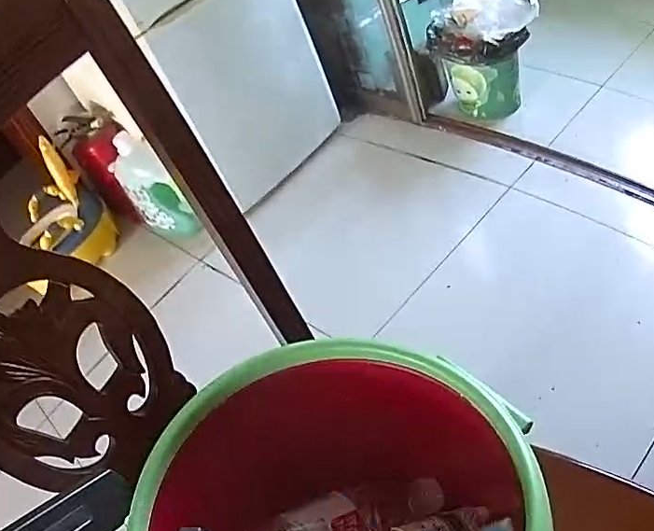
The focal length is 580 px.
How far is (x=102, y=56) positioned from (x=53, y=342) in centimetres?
20.1

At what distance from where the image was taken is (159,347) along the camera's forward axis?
1.414 feet

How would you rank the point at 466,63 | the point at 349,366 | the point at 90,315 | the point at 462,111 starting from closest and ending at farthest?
the point at 349,366 → the point at 90,315 → the point at 466,63 → the point at 462,111

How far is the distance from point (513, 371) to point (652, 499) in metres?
0.596

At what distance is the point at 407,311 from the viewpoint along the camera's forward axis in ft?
3.938

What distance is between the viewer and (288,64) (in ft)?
4.970

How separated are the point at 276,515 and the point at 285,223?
45.43 inches

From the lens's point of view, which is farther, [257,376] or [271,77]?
[271,77]

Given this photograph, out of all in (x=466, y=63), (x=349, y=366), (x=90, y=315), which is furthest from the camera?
(x=466, y=63)

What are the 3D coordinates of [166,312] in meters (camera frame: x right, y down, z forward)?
(-0.411, 0.112, 1.440)

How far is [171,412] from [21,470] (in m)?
0.134

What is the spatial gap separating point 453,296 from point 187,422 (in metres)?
0.918

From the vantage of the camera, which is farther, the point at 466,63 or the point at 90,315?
the point at 466,63

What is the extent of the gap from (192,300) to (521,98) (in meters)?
1.098

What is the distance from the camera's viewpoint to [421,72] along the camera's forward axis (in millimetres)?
1596

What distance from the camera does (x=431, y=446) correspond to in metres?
0.388

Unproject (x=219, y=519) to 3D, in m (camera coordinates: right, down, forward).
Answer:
(-0.075, 0.175, 0.369)

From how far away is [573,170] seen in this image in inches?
53.10

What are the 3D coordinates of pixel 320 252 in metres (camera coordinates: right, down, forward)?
(-0.016, -0.032, 1.401)

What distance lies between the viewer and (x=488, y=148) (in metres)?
1.491

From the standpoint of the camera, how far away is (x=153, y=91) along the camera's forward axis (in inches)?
14.99

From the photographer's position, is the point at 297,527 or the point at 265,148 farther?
the point at 265,148

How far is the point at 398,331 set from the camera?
1171 millimetres
